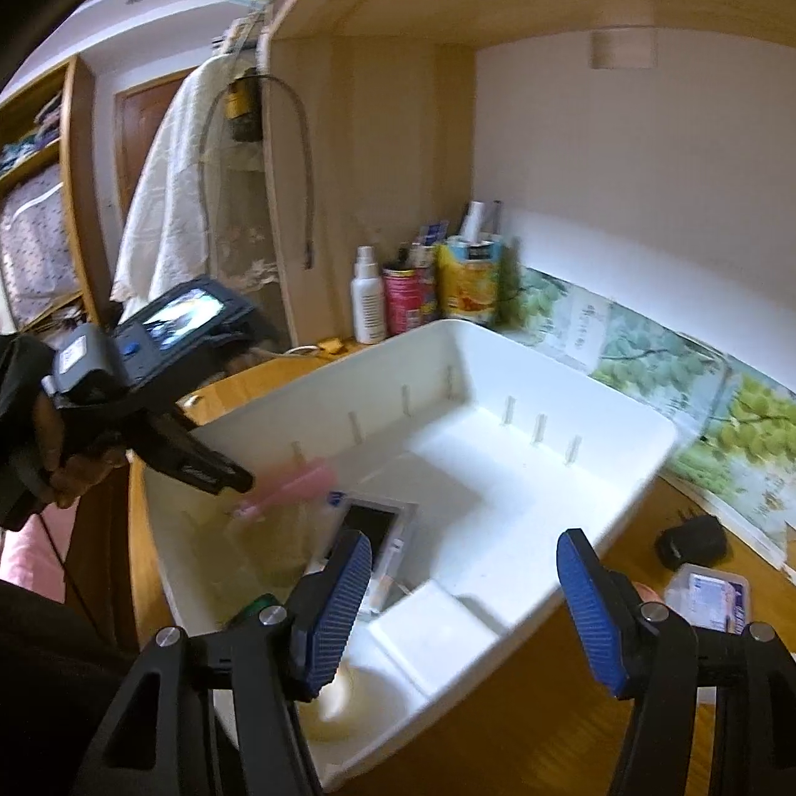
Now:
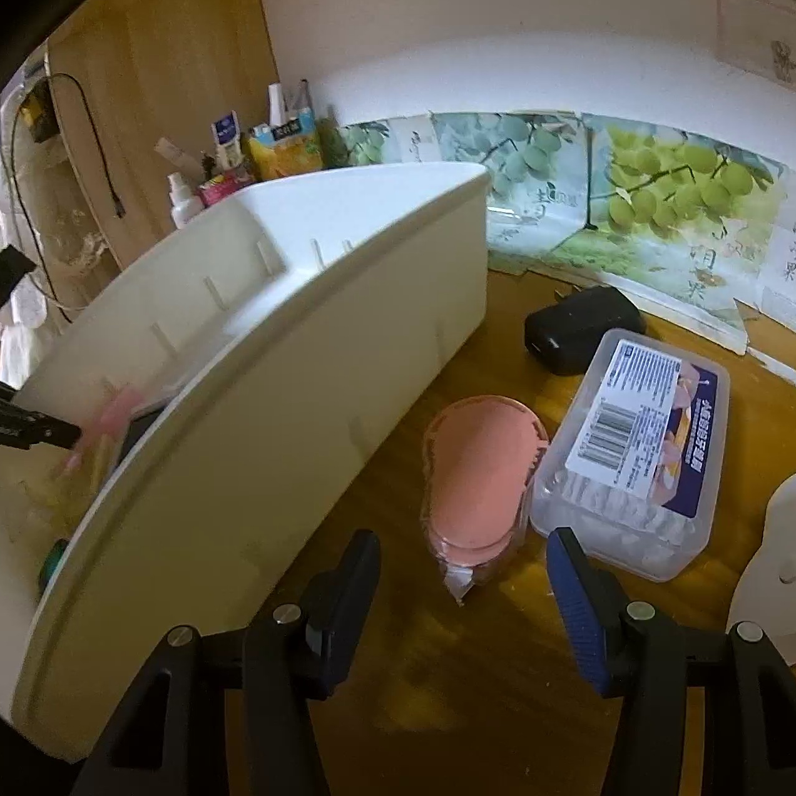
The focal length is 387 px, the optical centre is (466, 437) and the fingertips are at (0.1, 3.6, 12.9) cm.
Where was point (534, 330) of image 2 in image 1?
[665, 539]
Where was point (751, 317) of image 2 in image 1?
[792, 539]
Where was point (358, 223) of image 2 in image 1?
[561, 411]
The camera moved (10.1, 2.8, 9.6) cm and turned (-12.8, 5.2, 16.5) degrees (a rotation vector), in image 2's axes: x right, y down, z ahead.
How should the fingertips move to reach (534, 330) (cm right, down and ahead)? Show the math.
Same point in image 1: (665, 539)
Lens distortion: too large to triangulate
Depth ~ 17.9 cm
Right of the camera ~ 3.3 cm
Down from the camera ~ -5.2 cm
Offset = (right, down, depth) - fingertips = (3.3, -5.2, 17.9) - (0.1, 3.6, 12.9) = (3.2, -8.8, 5.0) cm
Would the fingertips close on that exact spot? no
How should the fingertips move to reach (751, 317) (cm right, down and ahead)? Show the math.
Same point in image 1: (792, 539)
Lens distortion: too large to triangulate
Depth ~ 20.4 cm
Right of the camera ~ 19.6 cm
Down from the camera ~ -8.3 cm
Offset = (right, down, depth) - fingertips = (19.6, -8.3, 20.4) - (0.1, 3.6, 12.9) = (19.5, -11.9, 7.5) cm
Would the fingertips close on that exact spot? no
